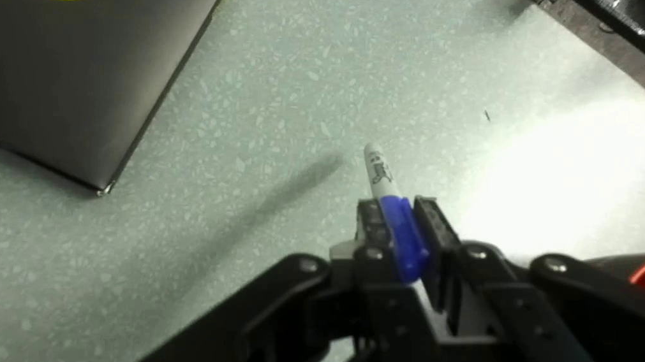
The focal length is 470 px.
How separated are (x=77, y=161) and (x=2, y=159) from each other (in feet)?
0.176

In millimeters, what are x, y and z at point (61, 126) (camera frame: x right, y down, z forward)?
(-134, -28, 236)

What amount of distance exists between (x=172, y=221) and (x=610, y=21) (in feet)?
1.098

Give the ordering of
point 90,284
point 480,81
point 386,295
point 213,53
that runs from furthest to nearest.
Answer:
point 480,81 → point 213,53 → point 90,284 → point 386,295

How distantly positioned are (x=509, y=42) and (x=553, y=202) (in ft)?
0.370

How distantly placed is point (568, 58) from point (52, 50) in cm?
32.4

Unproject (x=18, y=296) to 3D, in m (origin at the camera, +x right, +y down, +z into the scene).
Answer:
(-0.161, 0.062, 0.246)

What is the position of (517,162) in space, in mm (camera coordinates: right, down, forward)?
(127, -12, 310)

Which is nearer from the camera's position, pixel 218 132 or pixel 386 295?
pixel 386 295

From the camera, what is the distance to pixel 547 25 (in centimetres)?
33.2

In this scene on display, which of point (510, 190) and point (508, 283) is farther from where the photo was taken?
point (510, 190)

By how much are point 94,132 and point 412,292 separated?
0.203 metres

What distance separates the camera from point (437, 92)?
309 mm

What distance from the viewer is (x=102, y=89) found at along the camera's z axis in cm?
24.5

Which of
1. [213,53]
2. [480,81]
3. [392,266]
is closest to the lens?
[392,266]

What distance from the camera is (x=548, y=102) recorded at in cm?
32.2

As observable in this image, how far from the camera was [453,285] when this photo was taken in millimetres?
127

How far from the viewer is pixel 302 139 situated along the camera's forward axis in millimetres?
288

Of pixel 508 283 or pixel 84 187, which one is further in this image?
pixel 84 187

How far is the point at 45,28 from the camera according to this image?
0.235 meters

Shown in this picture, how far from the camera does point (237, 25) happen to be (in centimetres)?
29.2

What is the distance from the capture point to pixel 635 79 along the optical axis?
0.349 meters

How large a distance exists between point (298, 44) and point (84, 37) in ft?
0.406
